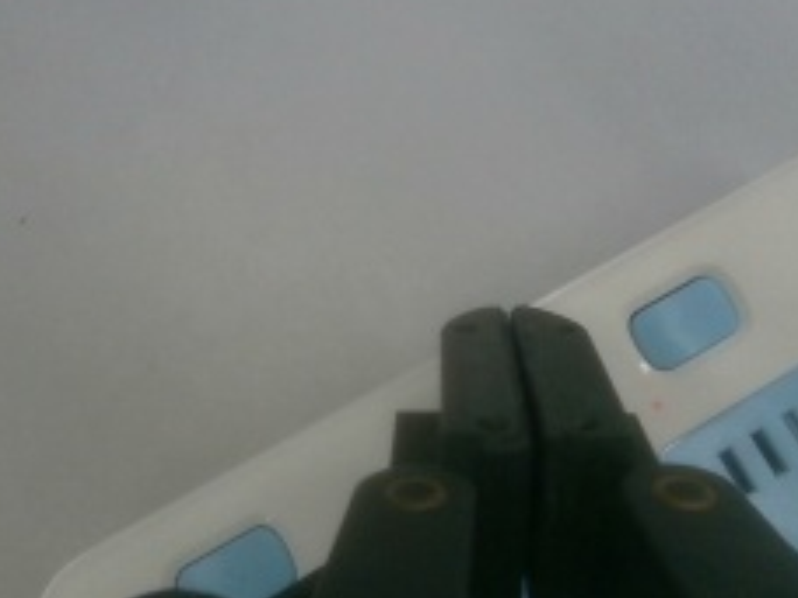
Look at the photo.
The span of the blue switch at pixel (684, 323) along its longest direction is 0.02 meters.
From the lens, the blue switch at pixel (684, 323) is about 0.13 meters away.
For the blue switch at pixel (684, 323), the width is 0.01 meters.
